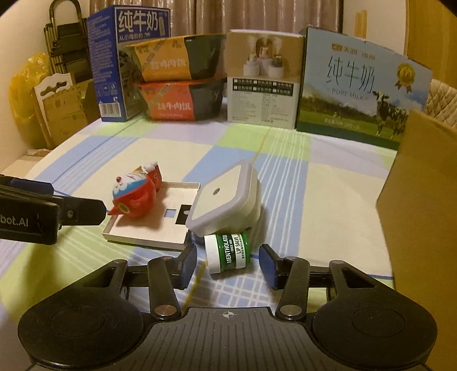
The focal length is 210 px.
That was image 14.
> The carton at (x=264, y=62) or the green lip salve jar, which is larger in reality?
The carton.
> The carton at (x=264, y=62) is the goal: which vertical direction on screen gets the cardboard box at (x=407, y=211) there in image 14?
Up.
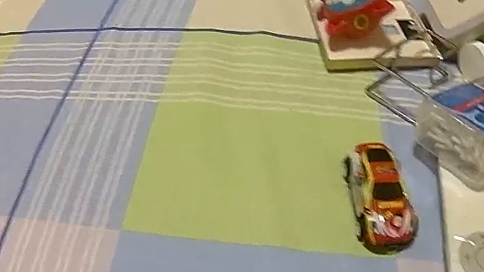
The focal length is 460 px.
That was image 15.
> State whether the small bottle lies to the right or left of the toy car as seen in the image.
Right.
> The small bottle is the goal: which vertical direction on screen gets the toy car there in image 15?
Up.
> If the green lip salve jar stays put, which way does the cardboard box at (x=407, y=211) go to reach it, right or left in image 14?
Left.
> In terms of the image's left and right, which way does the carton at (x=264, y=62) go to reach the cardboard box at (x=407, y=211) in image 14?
Right.
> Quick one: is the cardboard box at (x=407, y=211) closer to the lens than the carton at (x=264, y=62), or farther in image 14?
Closer.
